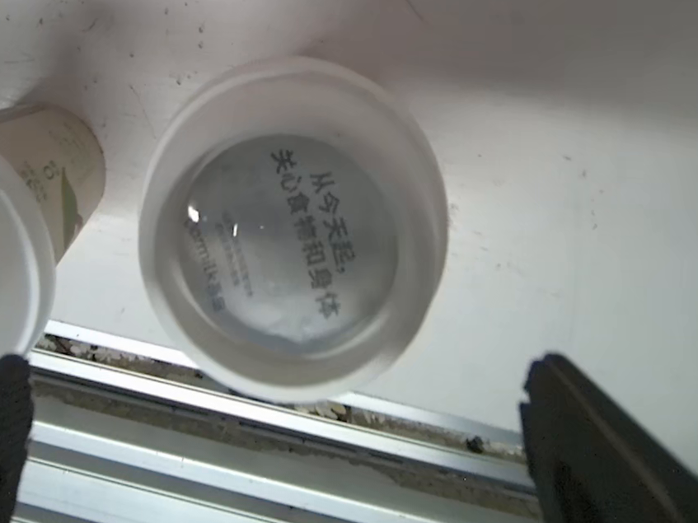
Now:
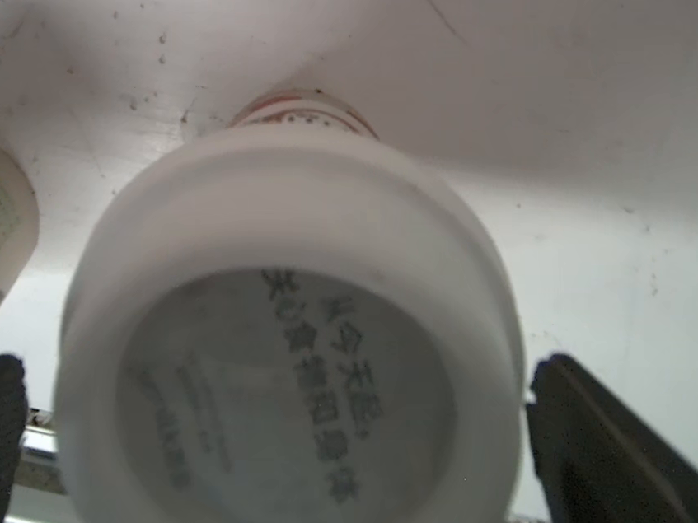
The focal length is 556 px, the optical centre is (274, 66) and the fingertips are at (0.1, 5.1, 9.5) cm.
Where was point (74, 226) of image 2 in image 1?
[132, 177]
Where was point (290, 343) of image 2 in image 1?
[291, 207]
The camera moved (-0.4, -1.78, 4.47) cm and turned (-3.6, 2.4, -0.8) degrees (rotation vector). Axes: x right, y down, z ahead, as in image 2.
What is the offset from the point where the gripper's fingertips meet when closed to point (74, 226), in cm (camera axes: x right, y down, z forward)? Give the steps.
Match in image 1: (132, 177)
Lens distortion: small
With the camera's turn undone = (132, 177) rotated by (3.6, -2.4, 0.8) degrees = (107, 140)
Shift in y = 140 - 226 = -86 px
Pixels from centre = 140 - 66 = 74 px
Depth = (focal length * move down - pixels from centre * move ahead) / shift = (556 * (-1.78) - 74 * 4.47) / (-86) = (-989.68 - 330.78) / (-86) = -1320.46 / (-86) = 15.4 cm
Right of the camera ~ -5.5 cm
Down from the camera ~ 4.1 cm
Offset = (right, down, depth) - fingertips = (-5.5, 4.1, 15.4) - (0.1, 5.1, 9.5) = (-5.6, -1.0, 5.9) cm
Would closing now pinch that exact spot? no
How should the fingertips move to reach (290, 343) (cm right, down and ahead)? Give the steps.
Match in image 1: (291, 207)
Lens distortion: small
With the camera's turn undone = (291, 207) rotated by (3.6, -2.4, 0.8) degrees = (266, 170)
Shift in y = 170 - 343 = -173 px
Pixels from centre = 170 - 66 = 104 px
Depth = (focal length * move down - pixels from centre * move ahead) / shift = (556 * (-1.78) - 104 * 4.47) / (-173) = (-989.68 - 464.88) / (-173) = -1454.56 / (-173) = 8.4 cm
Right of the camera ~ 0.2 cm
Down from the camera ~ 3.9 cm
Offset = (right, down, depth) - fingertips = (0.2, 3.9, 8.4) - (0.1, 5.1, 9.5) = (0.1, -1.2, -1.1) cm
Would closing now pinch that exact spot? maybe
